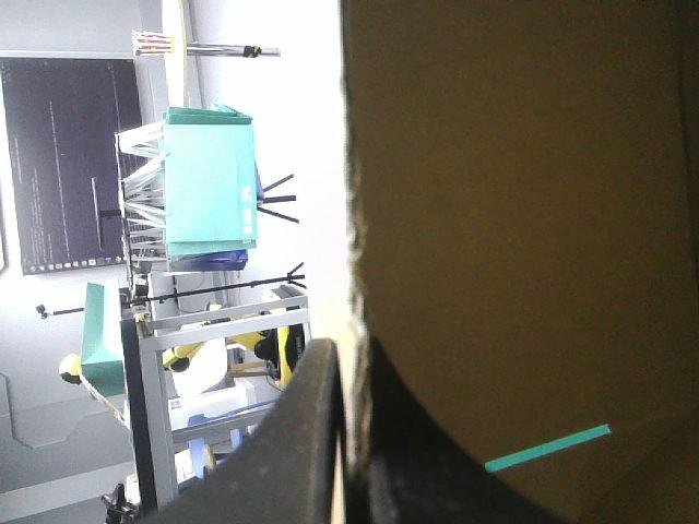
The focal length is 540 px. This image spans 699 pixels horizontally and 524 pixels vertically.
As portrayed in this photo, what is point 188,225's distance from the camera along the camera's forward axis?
106.74 inches

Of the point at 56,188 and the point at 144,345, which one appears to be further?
the point at 56,188

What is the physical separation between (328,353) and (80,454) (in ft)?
18.577

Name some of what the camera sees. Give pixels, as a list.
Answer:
- box (524, 218)

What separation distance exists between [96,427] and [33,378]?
0.717 m

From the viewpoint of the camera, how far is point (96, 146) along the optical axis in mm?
5304

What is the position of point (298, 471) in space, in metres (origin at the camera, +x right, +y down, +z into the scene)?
(-0.006, 0.030, 0.069)

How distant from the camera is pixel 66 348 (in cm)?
504.3

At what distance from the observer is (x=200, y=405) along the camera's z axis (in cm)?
510.8

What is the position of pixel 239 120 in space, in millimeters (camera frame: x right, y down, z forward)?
(-528, -577, 2720)

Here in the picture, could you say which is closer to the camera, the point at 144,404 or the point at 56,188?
the point at 144,404

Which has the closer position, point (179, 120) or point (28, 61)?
point (179, 120)

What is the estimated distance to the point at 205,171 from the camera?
2695 millimetres

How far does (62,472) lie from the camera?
4813mm

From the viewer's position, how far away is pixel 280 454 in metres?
0.073

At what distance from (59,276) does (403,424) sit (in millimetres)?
5726

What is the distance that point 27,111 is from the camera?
506.9 cm

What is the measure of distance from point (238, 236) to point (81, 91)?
3455 mm
